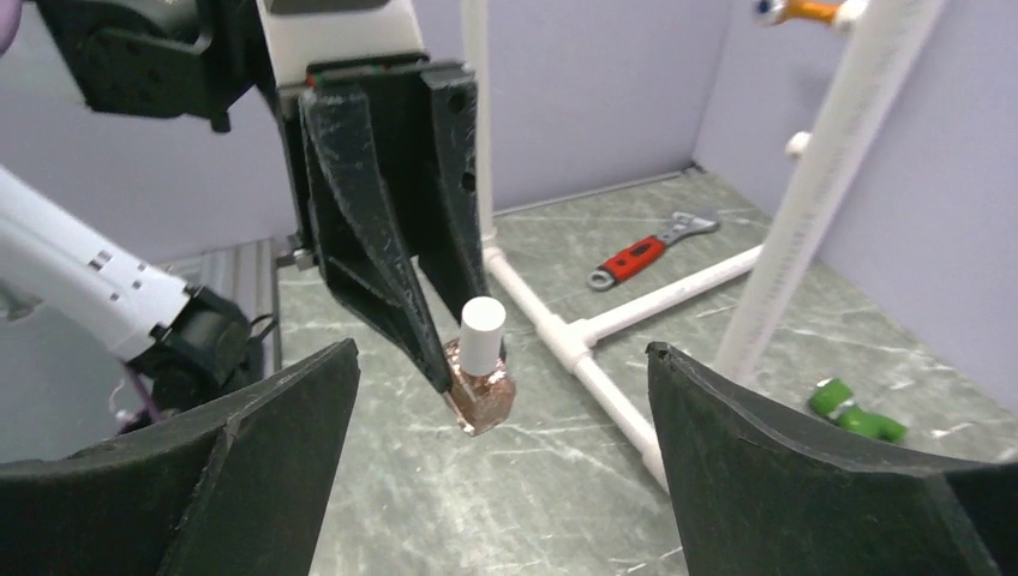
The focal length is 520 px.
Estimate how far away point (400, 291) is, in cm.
20.5
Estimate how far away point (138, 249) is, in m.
0.69
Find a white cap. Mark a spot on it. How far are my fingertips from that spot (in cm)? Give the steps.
Where the fingertips would meet: at (498, 351), depth ≈ 14.9 cm
White cap: at (481, 324), depth ≈ 18.4 cm
Forward = object depth - fingertip depth = 18.4 - 14.9 = 3.5 cm
Right of the fingertips ≈ -0.7 cm
Down from the fingertips ≈ -0.5 cm
Straight-line distance = √(forward² + right² + down²) = √(3.5² + (-0.7)² + (-0.5)²) = 3.6 cm
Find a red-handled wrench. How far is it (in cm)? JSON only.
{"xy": [690, 225], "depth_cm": 75.4}
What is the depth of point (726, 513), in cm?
9.0
